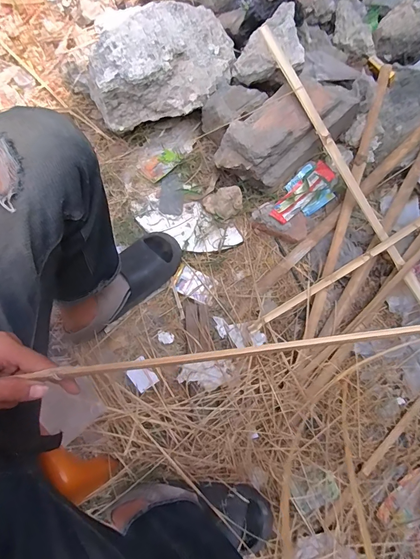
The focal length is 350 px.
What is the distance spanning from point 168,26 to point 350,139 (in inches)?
19.93

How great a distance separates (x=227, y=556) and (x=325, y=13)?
4.116ft

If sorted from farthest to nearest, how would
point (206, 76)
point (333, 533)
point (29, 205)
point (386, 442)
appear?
point (206, 76) > point (386, 442) > point (333, 533) > point (29, 205)

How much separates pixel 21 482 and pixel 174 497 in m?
0.299

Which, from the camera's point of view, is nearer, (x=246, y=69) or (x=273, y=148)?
(x=273, y=148)

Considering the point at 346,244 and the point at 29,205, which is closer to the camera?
the point at 29,205

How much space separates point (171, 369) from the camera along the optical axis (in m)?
0.771

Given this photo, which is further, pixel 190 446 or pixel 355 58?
pixel 355 58

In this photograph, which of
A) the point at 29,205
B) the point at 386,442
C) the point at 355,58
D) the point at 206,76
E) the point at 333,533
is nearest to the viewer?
the point at 29,205

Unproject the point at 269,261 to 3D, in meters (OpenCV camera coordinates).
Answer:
(0.146, -0.043, 0.847)

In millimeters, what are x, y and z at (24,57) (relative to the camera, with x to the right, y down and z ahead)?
(-497, -595, 931)

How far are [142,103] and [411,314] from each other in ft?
2.581

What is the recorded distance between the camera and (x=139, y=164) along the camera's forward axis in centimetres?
90.6

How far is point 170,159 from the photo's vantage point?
0.891m

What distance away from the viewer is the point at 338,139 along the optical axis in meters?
0.919

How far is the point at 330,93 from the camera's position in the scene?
827 millimetres

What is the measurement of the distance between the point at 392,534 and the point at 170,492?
444mm

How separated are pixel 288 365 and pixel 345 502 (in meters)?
0.292

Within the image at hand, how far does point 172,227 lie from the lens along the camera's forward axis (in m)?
0.871

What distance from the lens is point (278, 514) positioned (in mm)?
683

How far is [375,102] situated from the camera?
87.4 cm

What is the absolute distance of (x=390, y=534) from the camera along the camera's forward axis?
0.683 metres

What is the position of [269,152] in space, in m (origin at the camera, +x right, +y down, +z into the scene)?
(0.131, -0.281, 0.767)
